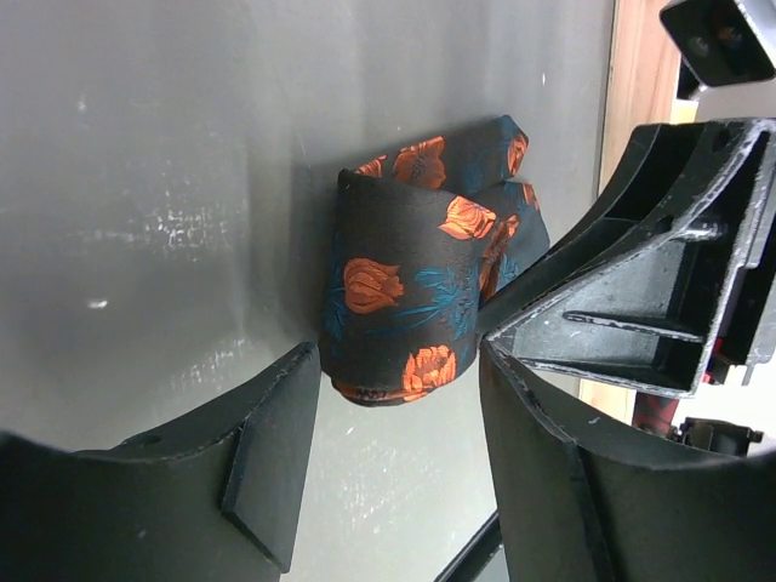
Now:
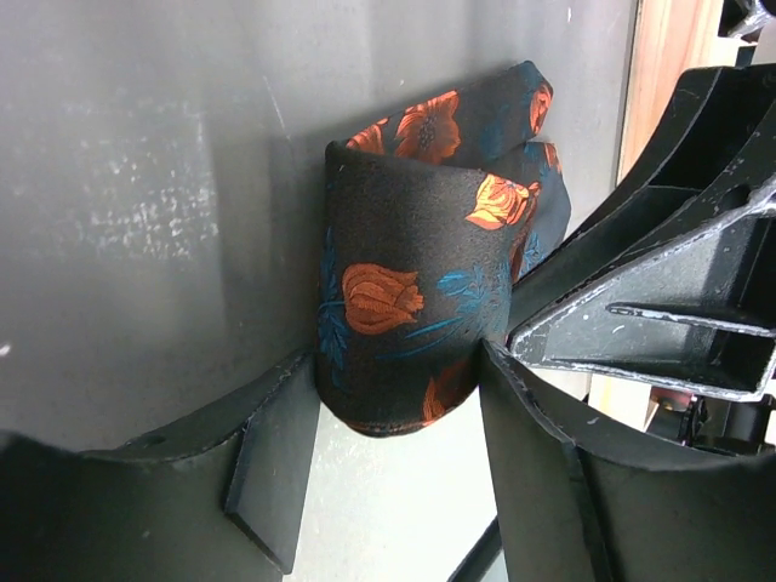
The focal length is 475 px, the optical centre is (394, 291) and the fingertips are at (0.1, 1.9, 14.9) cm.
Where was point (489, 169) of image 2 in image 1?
[463, 195]
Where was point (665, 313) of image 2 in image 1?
[612, 320]
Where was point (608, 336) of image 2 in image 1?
[565, 340]
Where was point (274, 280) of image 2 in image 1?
[291, 274]
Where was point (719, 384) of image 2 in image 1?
[660, 384]
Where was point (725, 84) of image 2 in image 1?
[664, 137]
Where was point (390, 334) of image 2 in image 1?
[377, 314]
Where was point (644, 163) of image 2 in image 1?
[603, 199]
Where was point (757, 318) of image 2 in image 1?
[690, 327]
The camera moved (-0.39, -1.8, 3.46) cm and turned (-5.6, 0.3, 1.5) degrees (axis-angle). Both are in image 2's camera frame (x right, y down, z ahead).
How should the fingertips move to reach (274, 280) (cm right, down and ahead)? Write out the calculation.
Match in image 1: (291, 274)
Lens distortion: small
With the camera's turn undone = (291, 274) rotated by (5.6, -0.3, -1.5) degrees = (287, 230)
Disparity in y = 230 - 280 = -50 px
Pixels from centre = 230 - 291 = -61 px
Depth = (focal length * move down - pixels from centre * move ahead) / disparity = (475 * (-1.8) - (-61) * 3.46) / (-50) = (-855 - (-211.06)) / (-50) = -643.94 / (-50) = 12.9 cm
Right of the camera = (x - centre x) * depth / focal length = (274 - 394) * 12.9 / 475 = -3.3 cm
Down from the camera = (y - centre y) * depth / focal length = (280 - 291) * 12.9 / 475 = -0.3 cm
From the fingertips = (right, down, depth) - fingertips = (-3.3, -0.3, 12.9) - (0.1, 1.9, 14.9) = (-3.4, -2.2, -2.0) cm
Between the fingers? no
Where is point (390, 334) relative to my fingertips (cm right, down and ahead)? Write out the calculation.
Match in image 1: (377, 314)
Lens distortion: small
With the camera's turn undone = (377, 314) rotated by (5.6, -0.3, -1.5) degrees = (375, 268)
Disparity in y = 268 - 334 = -66 px
Pixels from centre = 268 - 291 = -23 px
Depth = (focal length * move down - pixels from centre * move ahead) / disparity = (475 * (-1.8) - (-23) * 3.46) / (-66) = (-855 - (-79.58)) / (-66) = -775.42 / (-66) = 11.7 cm
Right of the camera = (x - centre x) * depth / focal length = (390 - 394) * 11.7 / 475 = -0.1 cm
Down from the camera = (y - centre y) * depth / focal length = (334 - 291) * 11.7 / 475 = 1.1 cm
From the fingertips = (right, down, depth) - fingertips = (-0.1, 1.1, 11.7) - (0.1, 1.9, 14.9) = (-0.2, -0.8, -3.2) cm
Between the fingers? no
